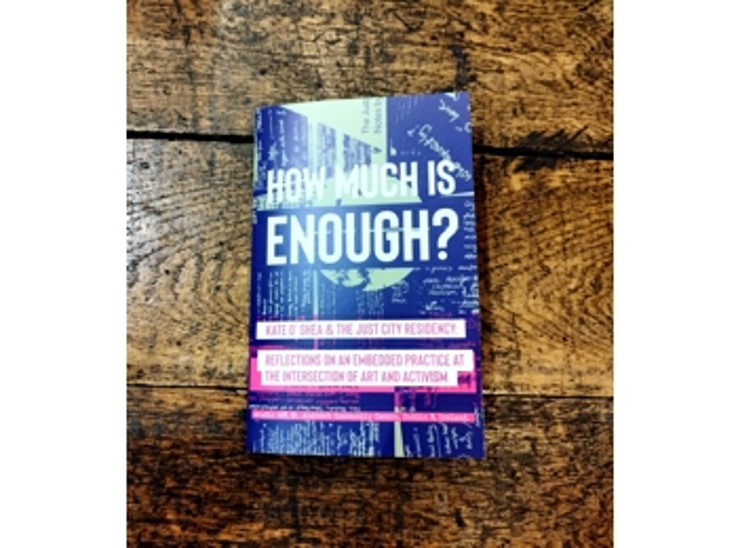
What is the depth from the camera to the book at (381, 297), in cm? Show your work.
Edge pixels: (371, 96), (369, 457)
Real span parallel to the image plane ~ 20.6 cm
Span in pixels = sqrt((371 - 369)**2 + (457 - 96)**2) = 361 px
Focal length ~ 510 px
Distance = focal length * real span / span in pixels = 510 * 20.6 / 361 = 29.1 cm
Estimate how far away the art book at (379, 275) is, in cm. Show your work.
Edge pixels: (365, 98), (365, 457)
Real span parallel to the image plane ~ 20.5 cm
Span in pixels = 457 - 98 = 359 px
Distance = focal length * real span / span in pixels = 510 * 20.5 / 359 = 29.1 cm
